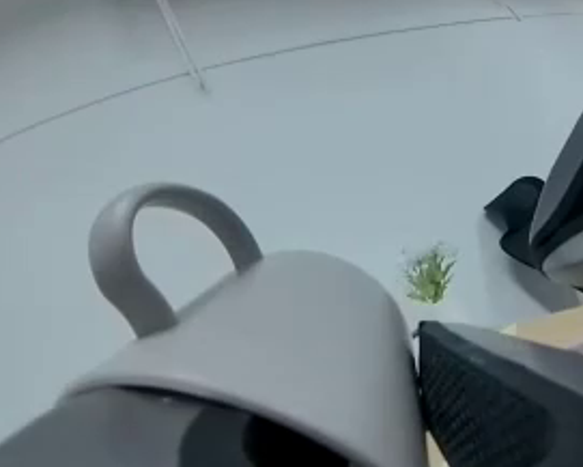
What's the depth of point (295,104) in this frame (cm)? 122.6 centimeters or so.
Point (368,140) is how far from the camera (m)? Roughly 1.214 meters.
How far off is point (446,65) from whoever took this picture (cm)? Somewhere near 145.1 centimeters.
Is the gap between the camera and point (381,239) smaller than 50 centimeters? no
